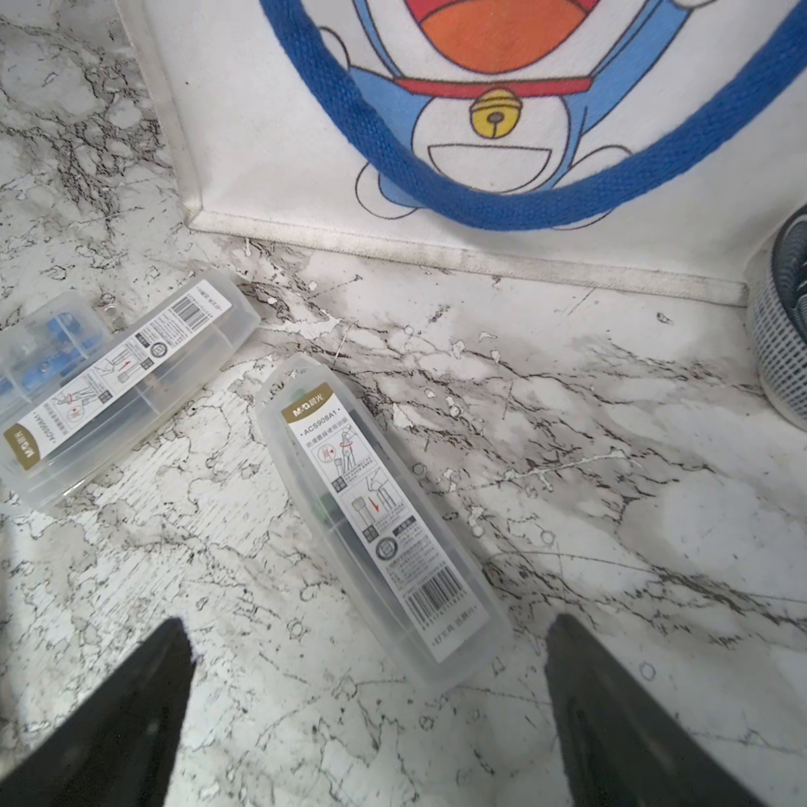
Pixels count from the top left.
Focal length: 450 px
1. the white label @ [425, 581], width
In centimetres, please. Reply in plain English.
The white label @ [425, 581] has a width of 2.4 centimetres.
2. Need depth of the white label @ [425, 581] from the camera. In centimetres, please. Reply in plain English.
The depth of the white label @ [425, 581] is 16.9 centimetres.
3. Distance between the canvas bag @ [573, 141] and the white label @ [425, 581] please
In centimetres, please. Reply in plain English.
The 3D distance between the canvas bag @ [573, 141] and the white label @ [425, 581] comes to 17.1 centimetres.
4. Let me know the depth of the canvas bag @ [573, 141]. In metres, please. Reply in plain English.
The estimated depth of the canvas bag @ [573, 141] from the camera is 0.181 metres.
